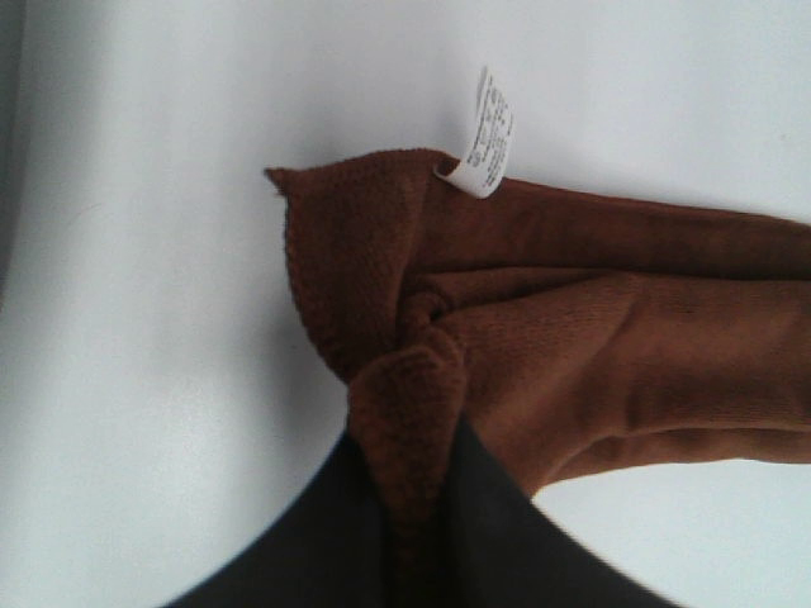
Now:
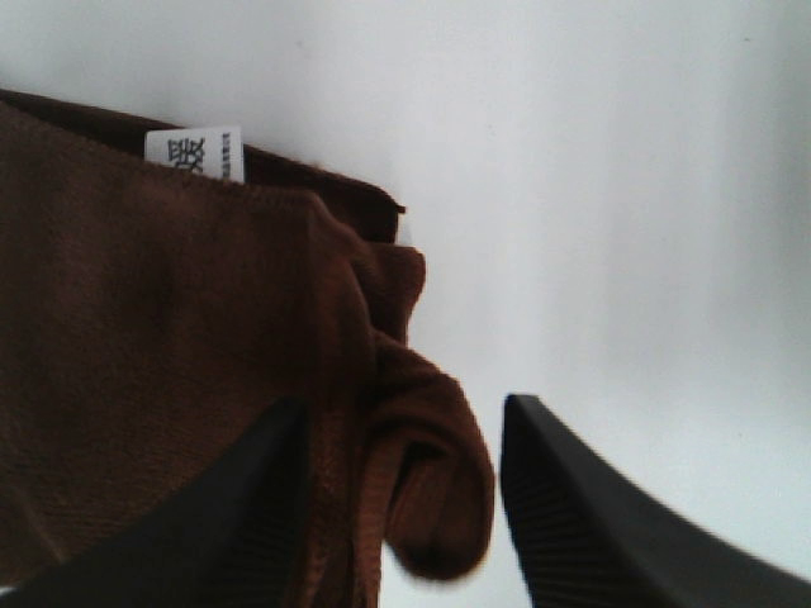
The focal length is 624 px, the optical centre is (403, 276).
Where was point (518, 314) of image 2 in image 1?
out of view
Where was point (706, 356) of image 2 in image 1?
out of view
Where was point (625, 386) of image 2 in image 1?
out of view
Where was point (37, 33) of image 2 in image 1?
[619, 149]
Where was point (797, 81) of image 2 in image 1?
out of view
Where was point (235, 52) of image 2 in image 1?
[730, 147]
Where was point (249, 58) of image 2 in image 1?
[739, 150]
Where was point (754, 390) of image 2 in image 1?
out of view
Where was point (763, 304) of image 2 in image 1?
out of view
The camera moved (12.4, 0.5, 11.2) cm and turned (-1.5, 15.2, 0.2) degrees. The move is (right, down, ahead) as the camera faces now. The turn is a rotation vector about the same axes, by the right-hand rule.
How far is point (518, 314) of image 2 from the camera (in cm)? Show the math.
Match in image 1: out of view, so can't triangulate
Depth by eye ≈ 26.4 cm
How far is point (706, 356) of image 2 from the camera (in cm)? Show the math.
Match in image 1: out of view, so can't triangulate
Depth by eye ≈ 31.9 cm
